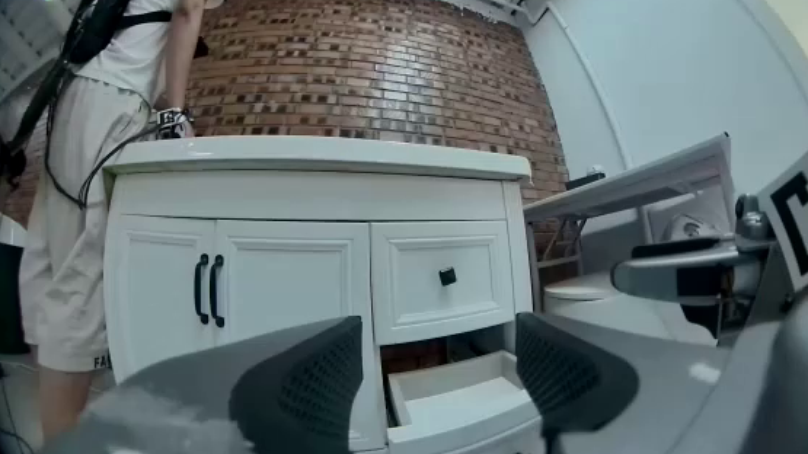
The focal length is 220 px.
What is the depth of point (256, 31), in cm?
84.0
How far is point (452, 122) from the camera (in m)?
1.03
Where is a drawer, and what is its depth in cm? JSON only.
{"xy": [418, 304], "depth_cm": 37.0}
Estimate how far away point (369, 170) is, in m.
0.39
